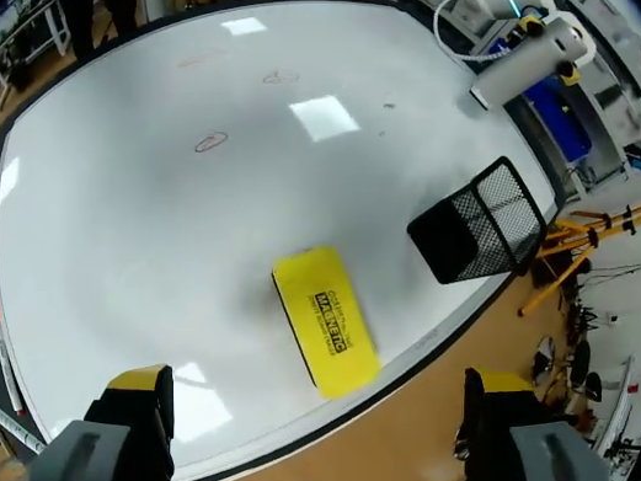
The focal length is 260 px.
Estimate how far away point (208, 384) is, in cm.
17.5
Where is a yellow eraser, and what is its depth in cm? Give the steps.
Pixel: (310, 278)
Opposite edges: (294, 333), (358, 310)
Span in the image = sqrt((358 - 294)**2 + (333 - 310)**2) = 68 px
Physical span ~ 4.8 cm
Depth = focal length * physical span / span in the image = 260 * 4.8 / 68 = 18.4 cm
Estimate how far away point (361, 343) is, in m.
0.180
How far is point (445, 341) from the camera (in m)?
0.227
